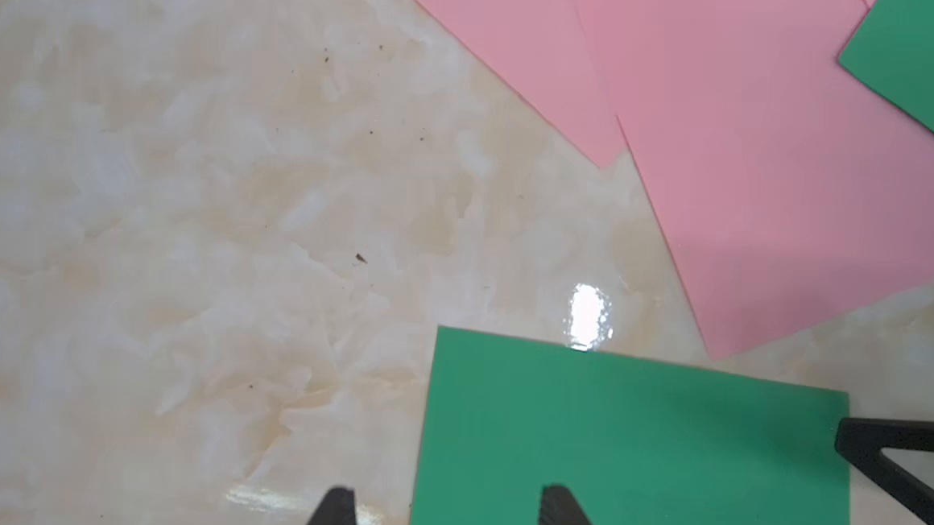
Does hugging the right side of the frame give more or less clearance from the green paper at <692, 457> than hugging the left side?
Less
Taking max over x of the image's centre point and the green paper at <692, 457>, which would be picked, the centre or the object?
The object
